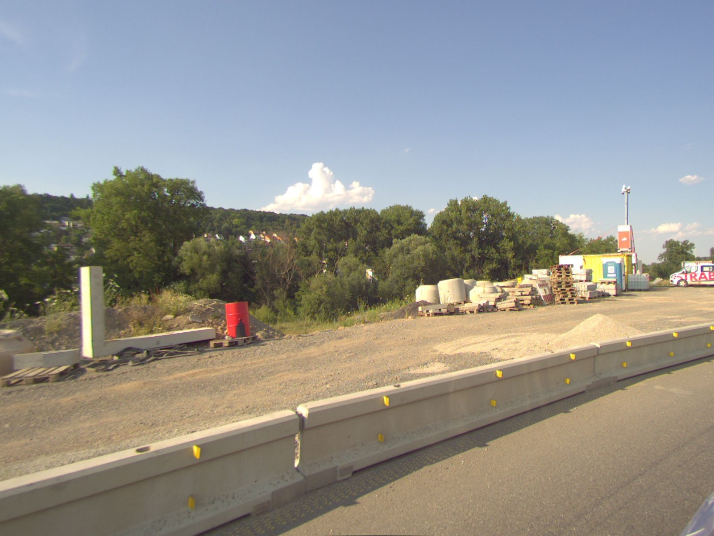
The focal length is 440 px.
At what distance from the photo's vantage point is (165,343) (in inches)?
411

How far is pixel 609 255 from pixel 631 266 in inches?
62.1

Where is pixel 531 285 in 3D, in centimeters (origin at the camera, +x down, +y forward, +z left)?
(71, 1862, -750)

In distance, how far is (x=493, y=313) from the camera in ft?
49.7

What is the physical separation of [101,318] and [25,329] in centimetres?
233

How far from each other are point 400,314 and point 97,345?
1036cm

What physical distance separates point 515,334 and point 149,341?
8.20m

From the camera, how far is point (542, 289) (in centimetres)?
1962

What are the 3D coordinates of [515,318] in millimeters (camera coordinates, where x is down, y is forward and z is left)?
(1504, 13511, -4919)

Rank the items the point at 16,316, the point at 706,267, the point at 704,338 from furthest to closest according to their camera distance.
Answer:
the point at 706,267
the point at 16,316
the point at 704,338

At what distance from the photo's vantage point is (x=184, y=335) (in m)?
10.8

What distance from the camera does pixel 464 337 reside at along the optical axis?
10237 mm

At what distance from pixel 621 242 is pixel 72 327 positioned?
3922 centimetres

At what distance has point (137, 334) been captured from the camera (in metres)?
11.1

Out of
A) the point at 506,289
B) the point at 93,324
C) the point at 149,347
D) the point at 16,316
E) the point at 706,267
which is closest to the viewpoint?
the point at 93,324

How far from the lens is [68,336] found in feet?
34.9

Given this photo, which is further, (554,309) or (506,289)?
(506,289)

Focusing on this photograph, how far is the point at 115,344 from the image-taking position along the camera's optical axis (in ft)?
31.6

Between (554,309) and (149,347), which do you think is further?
(554,309)

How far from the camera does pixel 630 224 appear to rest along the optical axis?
36.3 meters

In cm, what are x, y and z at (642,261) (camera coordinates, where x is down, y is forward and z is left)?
(-54, 3626, -2418)

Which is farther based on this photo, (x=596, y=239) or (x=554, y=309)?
(x=596, y=239)

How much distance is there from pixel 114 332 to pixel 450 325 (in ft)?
28.1
